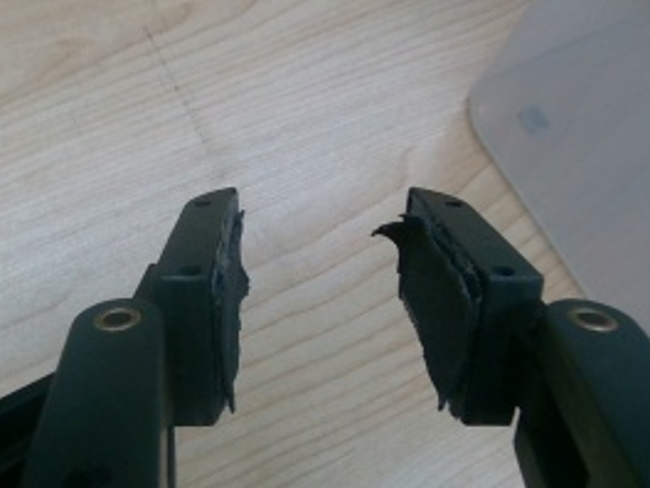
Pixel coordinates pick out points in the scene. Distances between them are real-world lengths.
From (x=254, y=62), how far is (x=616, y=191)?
137 mm

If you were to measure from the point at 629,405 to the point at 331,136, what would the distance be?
16.0 centimetres

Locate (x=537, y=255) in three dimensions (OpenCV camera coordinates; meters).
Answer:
(0.079, 0.004, 0.206)

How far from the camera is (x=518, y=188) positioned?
0.687ft

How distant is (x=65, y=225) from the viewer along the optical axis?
0.576 feet

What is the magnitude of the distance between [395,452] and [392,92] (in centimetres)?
13.6

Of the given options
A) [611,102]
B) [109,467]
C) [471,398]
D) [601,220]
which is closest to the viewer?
[109,467]

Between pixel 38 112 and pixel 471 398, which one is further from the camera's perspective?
pixel 38 112

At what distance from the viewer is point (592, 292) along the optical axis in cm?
20.2

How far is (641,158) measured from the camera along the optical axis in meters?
0.162

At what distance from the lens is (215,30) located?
0.213 metres

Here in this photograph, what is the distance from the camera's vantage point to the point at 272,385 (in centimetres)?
17.1

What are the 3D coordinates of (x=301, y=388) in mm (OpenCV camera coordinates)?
(-8, 47, 173)

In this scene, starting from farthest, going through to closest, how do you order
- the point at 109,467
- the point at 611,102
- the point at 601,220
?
1. the point at 601,220
2. the point at 611,102
3. the point at 109,467

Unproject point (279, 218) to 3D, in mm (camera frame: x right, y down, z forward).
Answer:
(-17, -9, 191)

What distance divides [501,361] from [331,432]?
0.100 m

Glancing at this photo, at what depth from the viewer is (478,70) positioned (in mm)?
230

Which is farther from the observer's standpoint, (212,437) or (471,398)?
(212,437)

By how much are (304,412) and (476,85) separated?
0.453 ft

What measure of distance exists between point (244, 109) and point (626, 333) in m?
0.162

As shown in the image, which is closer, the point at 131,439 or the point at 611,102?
the point at 131,439

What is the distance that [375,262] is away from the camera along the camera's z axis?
0.631 feet

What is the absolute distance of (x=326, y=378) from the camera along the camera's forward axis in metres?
0.175
